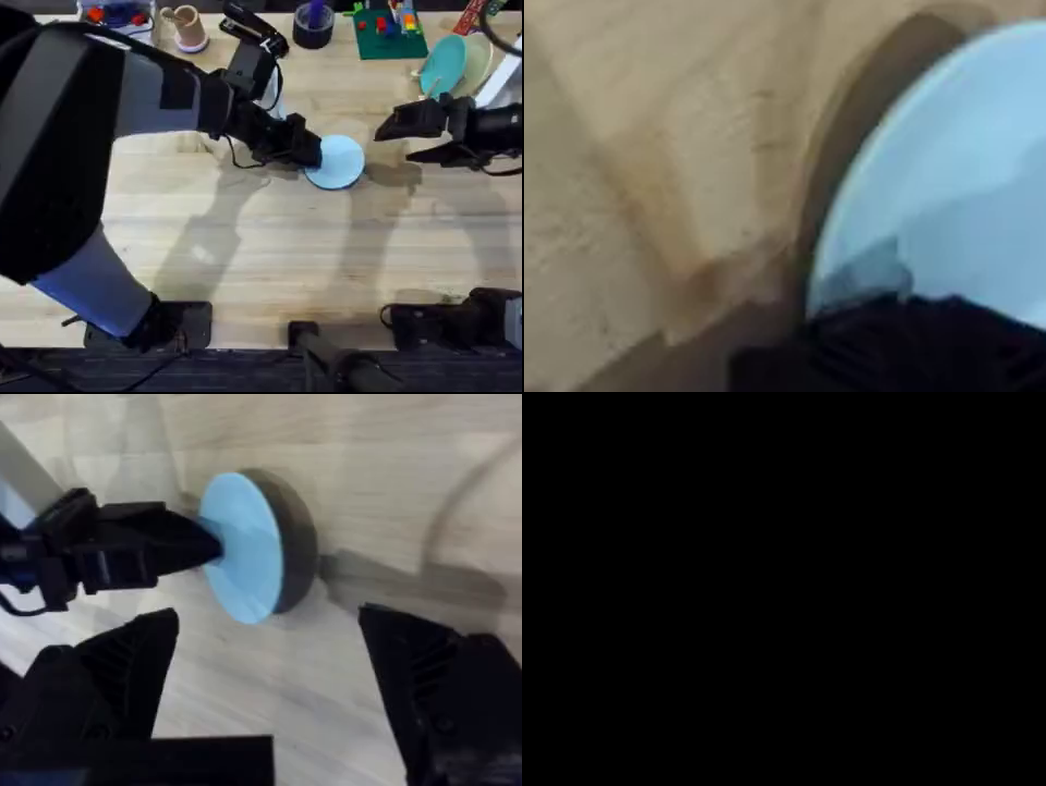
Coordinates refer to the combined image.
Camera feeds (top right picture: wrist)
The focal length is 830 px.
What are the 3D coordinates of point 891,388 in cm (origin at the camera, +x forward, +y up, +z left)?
(15.8, -3.7, -2.0)

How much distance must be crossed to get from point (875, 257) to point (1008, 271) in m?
0.04

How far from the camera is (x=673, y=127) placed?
0.15 meters

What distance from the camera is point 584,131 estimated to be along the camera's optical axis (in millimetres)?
134

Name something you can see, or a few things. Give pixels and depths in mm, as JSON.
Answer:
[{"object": "plate", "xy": [989, 175], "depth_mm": 203}]

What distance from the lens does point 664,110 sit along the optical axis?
5.78 inches

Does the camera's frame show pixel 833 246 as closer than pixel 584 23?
No

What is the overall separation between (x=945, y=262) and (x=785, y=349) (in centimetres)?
5.5

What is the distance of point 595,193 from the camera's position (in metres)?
0.14

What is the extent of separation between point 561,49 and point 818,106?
0.07 m

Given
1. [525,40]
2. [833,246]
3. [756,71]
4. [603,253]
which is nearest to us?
[525,40]

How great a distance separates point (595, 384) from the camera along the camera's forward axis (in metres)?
0.15

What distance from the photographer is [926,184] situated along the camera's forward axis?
0.19 m

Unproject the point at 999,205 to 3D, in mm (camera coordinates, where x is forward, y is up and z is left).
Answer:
(206, -3, -51)

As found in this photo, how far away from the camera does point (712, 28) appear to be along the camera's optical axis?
0.499 ft

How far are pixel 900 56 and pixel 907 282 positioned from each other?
53mm

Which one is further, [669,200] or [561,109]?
[669,200]

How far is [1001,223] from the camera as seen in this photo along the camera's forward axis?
20.8cm
